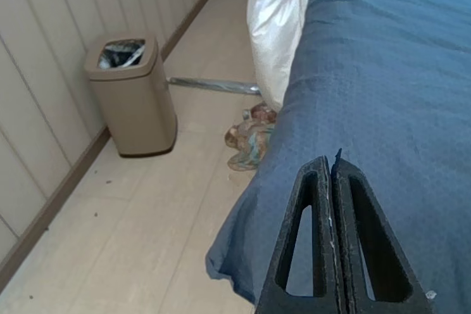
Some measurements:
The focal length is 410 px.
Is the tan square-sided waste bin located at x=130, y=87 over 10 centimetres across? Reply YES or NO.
YES.
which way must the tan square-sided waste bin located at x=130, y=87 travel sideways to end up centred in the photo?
Right.
